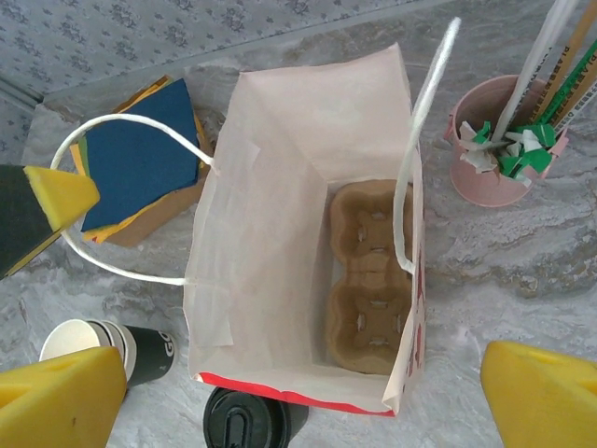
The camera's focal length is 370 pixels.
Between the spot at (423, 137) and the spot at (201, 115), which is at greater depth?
the spot at (201, 115)
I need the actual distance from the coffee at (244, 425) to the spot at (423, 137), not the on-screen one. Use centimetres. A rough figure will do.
approx. 39 cm
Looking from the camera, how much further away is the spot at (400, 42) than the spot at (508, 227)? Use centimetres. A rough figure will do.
approx. 11 cm
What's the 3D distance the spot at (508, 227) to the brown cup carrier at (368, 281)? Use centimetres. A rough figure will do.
approx. 17 cm
